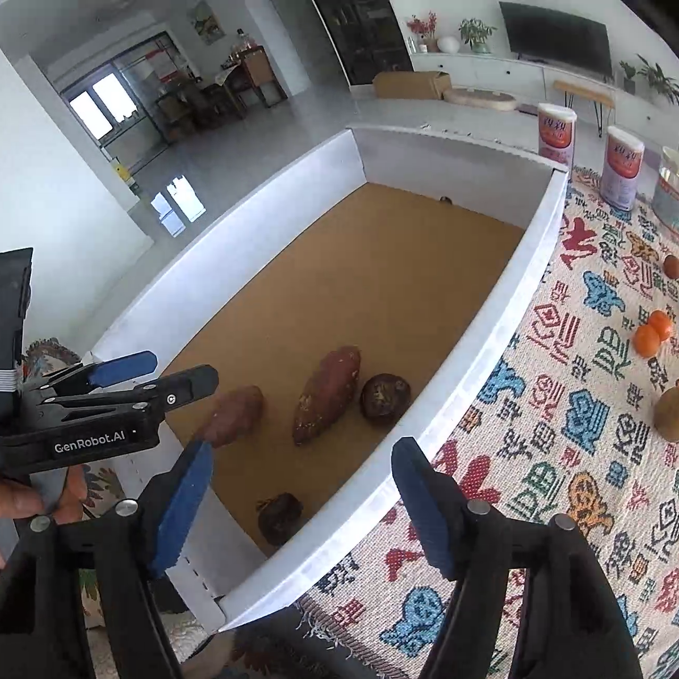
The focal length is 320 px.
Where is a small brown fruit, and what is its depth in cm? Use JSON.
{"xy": [386, 395], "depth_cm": 24.4}
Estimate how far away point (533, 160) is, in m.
0.22
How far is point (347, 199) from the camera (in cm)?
43.5
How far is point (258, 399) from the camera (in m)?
0.29
